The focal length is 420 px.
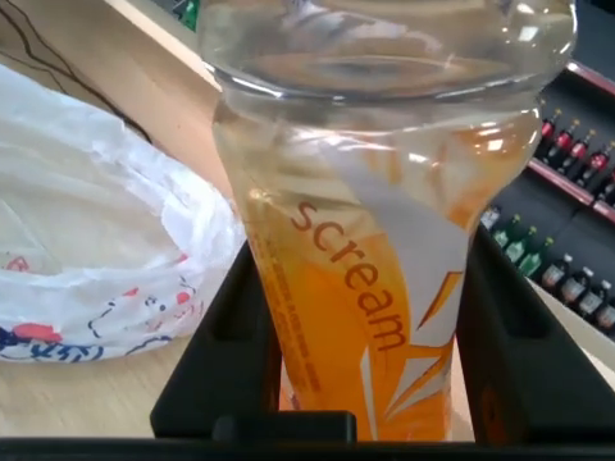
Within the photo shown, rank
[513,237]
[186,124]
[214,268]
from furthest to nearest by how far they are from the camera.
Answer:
[513,237], [186,124], [214,268]

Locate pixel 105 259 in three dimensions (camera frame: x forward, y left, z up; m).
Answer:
(0.334, 0.158, -0.023)

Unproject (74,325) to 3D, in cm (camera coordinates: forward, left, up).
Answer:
(26.1, 14.1, -5.8)

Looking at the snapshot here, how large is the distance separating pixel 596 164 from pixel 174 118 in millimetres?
1637

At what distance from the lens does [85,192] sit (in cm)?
37.8

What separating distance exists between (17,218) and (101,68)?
0.47 metres

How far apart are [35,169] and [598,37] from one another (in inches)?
77.08

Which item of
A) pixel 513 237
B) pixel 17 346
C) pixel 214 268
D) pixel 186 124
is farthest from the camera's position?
pixel 513 237

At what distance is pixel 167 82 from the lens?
0.62m

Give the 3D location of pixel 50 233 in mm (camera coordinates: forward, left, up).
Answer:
(326, 194, -3)

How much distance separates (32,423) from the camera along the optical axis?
0.767ft

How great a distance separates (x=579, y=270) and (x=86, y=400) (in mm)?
1844

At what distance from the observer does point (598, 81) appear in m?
1.48

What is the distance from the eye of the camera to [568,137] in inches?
62.74

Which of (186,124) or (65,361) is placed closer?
(65,361)

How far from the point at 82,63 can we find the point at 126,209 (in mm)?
482

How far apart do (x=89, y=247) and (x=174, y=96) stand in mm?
352

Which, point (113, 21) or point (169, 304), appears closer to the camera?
point (169, 304)

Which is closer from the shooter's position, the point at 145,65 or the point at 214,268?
the point at 214,268

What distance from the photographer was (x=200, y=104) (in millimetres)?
593

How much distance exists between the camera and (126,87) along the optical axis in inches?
26.46

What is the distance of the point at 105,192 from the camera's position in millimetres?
385

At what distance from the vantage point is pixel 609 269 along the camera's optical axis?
1606 millimetres
